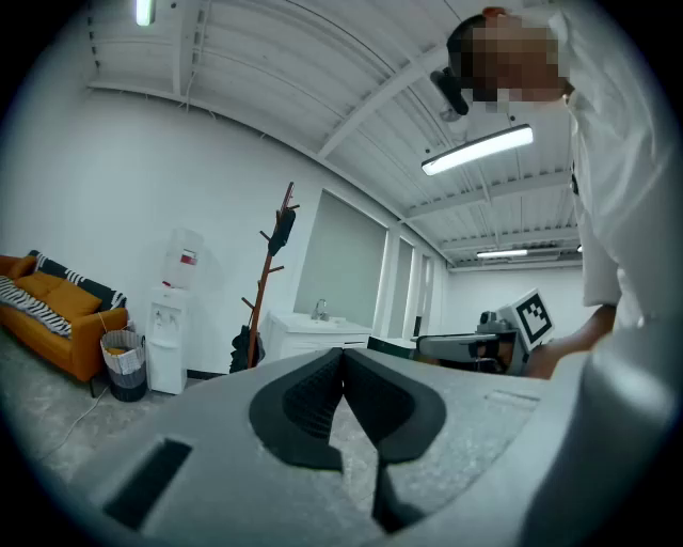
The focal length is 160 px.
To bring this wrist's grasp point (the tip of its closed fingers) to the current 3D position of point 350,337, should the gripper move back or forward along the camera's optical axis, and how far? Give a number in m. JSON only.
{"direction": "forward", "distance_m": 1.492}

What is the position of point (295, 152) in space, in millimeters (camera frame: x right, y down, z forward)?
(-621, -1578, 1811)

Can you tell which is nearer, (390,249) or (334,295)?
(334,295)

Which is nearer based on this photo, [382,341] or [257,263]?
[257,263]

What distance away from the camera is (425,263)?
4.024 meters

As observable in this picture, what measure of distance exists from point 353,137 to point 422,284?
3.515 metres

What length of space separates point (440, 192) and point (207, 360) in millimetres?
3753

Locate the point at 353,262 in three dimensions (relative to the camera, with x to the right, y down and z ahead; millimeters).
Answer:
(184, -140, 2515)

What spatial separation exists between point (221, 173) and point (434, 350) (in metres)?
2.097

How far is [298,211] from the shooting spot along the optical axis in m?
1.826

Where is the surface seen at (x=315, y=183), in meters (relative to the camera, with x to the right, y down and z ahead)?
(-0.355, -1.173, 1.980)

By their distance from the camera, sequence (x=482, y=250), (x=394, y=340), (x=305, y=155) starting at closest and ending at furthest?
1. (x=305, y=155)
2. (x=394, y=340)
3. (x=482, y=250)

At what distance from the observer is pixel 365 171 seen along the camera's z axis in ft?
7.150

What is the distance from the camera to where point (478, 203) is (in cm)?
193.5

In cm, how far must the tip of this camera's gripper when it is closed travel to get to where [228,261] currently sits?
167.4

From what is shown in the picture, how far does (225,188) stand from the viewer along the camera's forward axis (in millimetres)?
1335

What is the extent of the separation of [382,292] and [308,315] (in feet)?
4.832

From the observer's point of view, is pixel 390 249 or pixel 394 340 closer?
pixel 394 340

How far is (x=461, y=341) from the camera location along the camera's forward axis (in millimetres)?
174

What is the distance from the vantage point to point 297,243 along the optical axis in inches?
71.03

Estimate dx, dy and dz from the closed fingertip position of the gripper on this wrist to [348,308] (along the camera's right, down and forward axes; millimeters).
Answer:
(90, 510, 2301)

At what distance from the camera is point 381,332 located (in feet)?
8.663

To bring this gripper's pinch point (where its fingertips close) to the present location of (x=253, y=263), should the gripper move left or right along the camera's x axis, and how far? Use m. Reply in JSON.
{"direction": "left", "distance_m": 0.901}

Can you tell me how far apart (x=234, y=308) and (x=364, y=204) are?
7.656 feet

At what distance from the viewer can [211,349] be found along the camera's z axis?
120.2cm

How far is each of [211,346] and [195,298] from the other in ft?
1.576

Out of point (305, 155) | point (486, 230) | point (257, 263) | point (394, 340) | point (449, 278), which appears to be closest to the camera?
point (257, 263)
